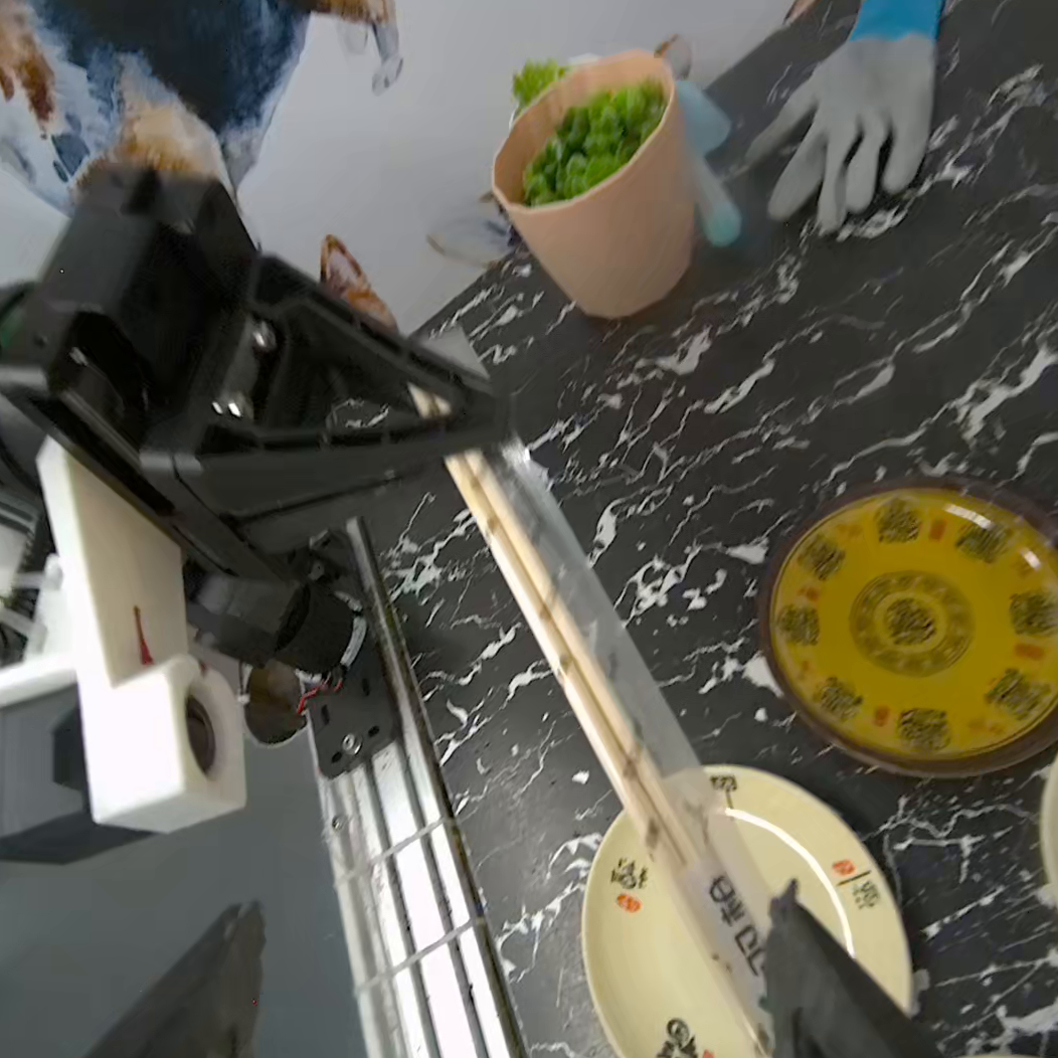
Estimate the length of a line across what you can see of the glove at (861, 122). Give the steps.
Real size ~ 17.8 cm
Edge pixels: (792, 214), (940, 18)
Size in pixels = sqrt((940 - 792)**2 + (214 - 18)**2) = 246 px
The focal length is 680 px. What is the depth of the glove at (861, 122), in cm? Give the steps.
Distance from the camera = focal length * real size / size in pixels = 680 * 17.8 / 246 = 49.2 cm
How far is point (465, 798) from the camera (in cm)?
44.4
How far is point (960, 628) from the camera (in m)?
0.341
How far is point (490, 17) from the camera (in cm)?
55.7
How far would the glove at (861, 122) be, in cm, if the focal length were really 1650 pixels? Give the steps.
Distance from the camera = focal length * real size / size in pixels = 1650 * 17.8 / 246 = 119.4 cm
